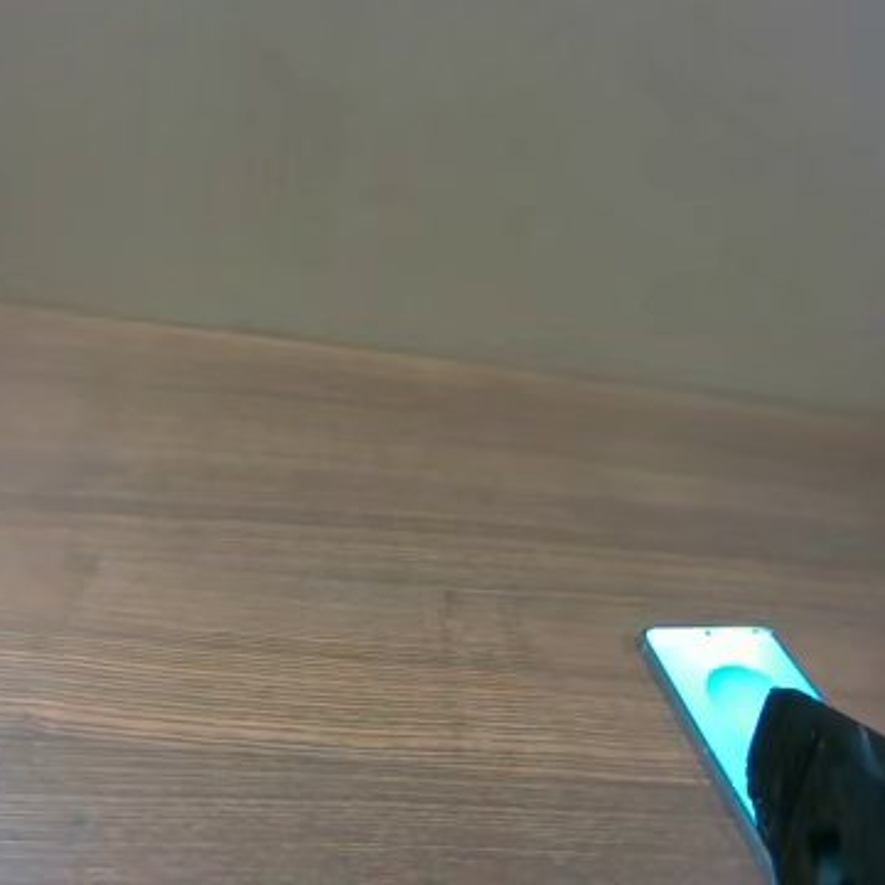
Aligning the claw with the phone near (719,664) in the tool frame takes 0.154 m to the right and 0.176 m down.
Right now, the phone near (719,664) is 0.313 m from the gripper tips.
